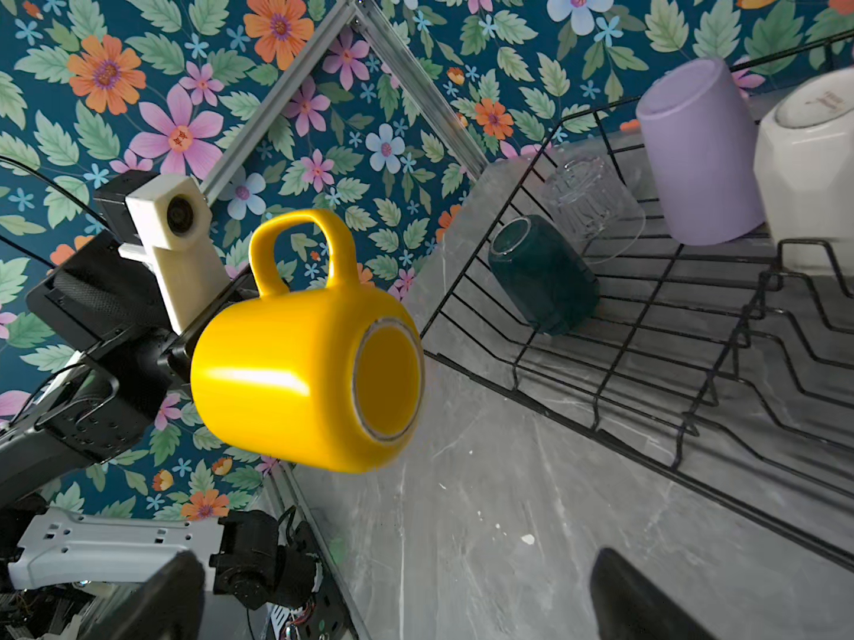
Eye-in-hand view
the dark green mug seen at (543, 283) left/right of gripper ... right
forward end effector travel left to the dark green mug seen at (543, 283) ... 31.9 cm
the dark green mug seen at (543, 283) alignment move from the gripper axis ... 15.5 cm to the right / 3.8 cm down
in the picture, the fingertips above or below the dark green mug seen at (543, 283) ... below
